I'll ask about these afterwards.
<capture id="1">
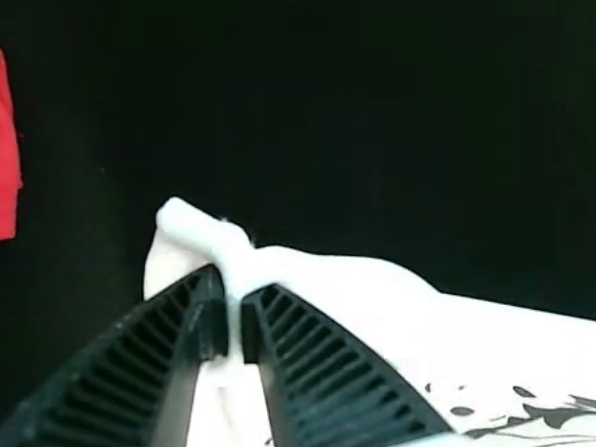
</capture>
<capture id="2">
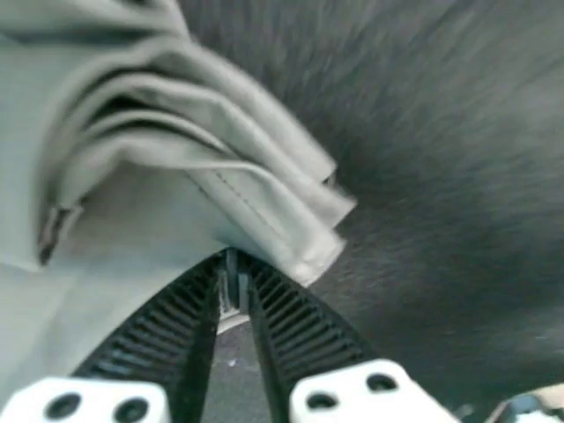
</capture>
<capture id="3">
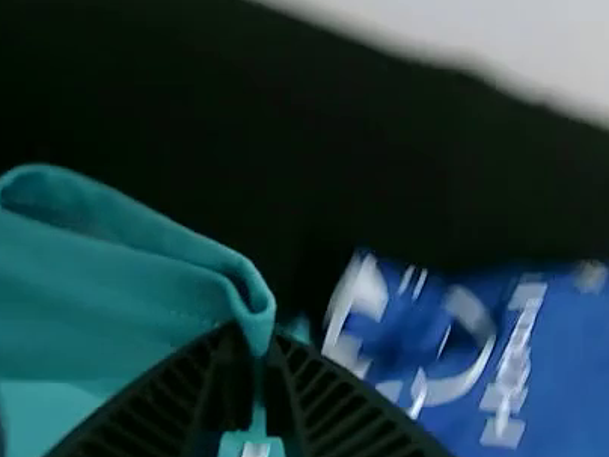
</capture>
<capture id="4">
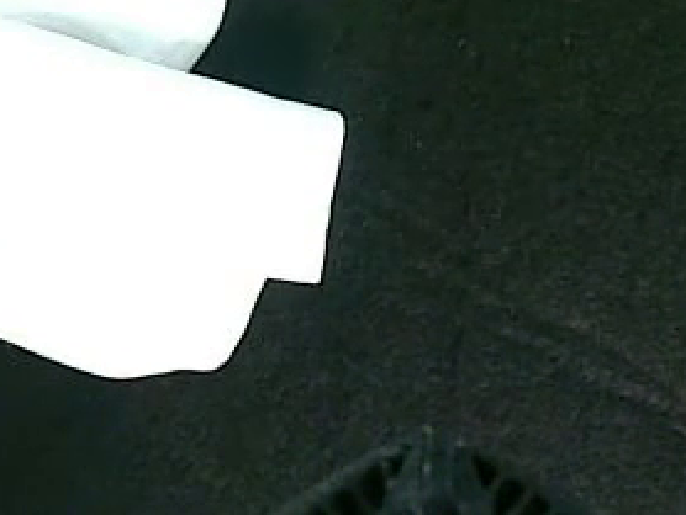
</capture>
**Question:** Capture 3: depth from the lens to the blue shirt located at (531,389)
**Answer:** approximately 27.4 centimeters

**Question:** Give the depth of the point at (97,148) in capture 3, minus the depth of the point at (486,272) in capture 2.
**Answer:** 15.3 centimeters

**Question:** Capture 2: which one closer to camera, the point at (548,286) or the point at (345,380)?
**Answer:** the point at (345,380)

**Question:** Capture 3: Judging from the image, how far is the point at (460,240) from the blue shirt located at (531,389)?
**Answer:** approximately 8.0 centimeters

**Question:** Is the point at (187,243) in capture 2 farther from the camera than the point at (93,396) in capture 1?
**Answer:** yes

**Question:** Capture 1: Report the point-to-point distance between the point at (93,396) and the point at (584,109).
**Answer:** approximately 25.4 centimeters

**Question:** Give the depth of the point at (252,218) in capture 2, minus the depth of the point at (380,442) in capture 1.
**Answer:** 4.6 centimeters

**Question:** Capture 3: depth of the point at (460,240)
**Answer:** approximately 32.4 centimeters

